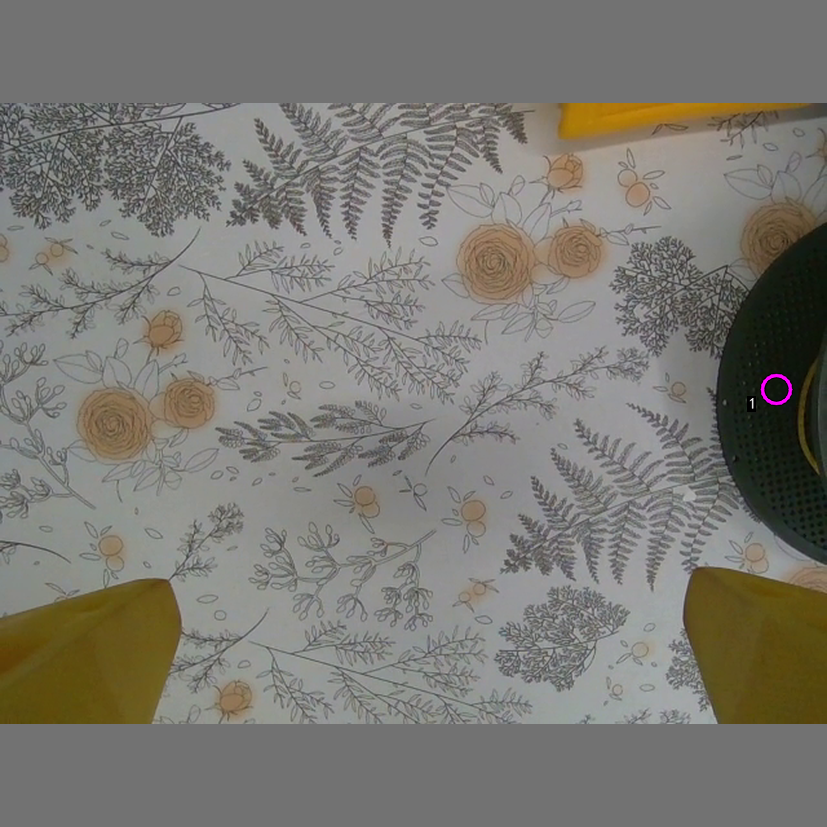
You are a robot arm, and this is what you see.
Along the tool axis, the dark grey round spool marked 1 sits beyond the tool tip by 170 mm.
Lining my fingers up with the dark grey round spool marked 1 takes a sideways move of 184 mm to the right.
